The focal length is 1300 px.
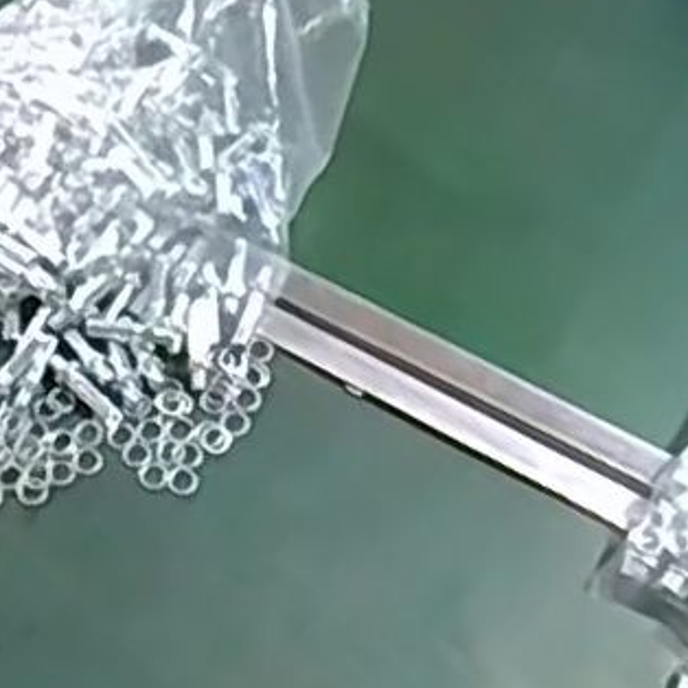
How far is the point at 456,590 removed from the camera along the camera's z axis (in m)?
0.514

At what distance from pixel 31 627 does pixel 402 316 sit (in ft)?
0.678

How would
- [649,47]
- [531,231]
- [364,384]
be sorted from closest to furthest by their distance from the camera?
[364,384] < [531,231] < [649,47]

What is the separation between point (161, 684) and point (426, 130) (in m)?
0.295

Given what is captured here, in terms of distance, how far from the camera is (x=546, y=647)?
1.657ft

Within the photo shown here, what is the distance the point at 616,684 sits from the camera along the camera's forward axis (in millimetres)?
498

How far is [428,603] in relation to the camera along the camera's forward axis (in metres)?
0.512

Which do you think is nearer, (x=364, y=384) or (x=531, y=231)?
(x=364, y=384)

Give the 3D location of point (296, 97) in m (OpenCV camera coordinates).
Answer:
(-0.022, -0.112, 0.594)

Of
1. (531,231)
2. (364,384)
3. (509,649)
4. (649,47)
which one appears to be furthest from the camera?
(649,47)

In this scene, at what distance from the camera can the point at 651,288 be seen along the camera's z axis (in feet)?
1.972

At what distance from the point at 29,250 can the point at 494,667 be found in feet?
0.854

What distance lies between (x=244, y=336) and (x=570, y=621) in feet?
0.577

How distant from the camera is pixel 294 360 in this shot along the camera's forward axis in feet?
1.832

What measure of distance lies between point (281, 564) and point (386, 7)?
30.2 centimetres

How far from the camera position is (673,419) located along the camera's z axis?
0.562 metres

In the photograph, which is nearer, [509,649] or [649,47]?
[509,649]

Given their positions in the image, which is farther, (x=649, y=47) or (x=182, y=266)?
(x=649, y=47)

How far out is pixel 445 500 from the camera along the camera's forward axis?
532 millimetres

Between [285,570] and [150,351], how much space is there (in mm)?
111

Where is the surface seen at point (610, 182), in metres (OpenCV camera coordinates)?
(0.124, -0.076, 0.629)

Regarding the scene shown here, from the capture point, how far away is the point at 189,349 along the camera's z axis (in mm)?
552

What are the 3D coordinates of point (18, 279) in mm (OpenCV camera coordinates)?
(-141, -28, 553)
